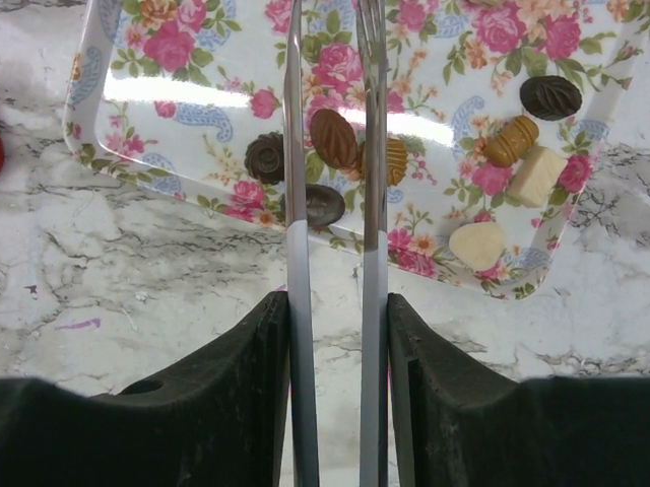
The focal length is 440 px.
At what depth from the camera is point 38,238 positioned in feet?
0.870

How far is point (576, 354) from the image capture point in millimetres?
310

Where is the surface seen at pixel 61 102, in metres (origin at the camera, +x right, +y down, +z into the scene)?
(-0.144, -0.077, 0.250)

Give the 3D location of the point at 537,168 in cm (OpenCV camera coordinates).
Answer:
(13.0, -4.6, 26.0)

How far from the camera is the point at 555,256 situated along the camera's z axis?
0.292 m

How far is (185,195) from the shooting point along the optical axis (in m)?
0.251

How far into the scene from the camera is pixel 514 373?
0.310 m

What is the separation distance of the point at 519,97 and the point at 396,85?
7.8 cm

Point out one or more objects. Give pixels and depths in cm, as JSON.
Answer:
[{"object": "chocolate", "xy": [333, 137], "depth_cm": 24.5}, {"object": "flowered tray", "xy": [186, 112], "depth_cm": 25.2}]

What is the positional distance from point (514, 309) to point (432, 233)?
8.5 cm

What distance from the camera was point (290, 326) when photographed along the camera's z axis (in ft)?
0.418

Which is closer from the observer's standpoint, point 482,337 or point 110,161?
point 110,161

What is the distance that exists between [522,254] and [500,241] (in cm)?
3.5

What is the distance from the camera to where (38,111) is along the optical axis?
25.0 cm

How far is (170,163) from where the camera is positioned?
0.848ft

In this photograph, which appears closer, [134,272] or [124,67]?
[124,67]

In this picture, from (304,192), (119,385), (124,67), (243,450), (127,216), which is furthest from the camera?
(119,385)

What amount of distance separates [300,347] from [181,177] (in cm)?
16.7
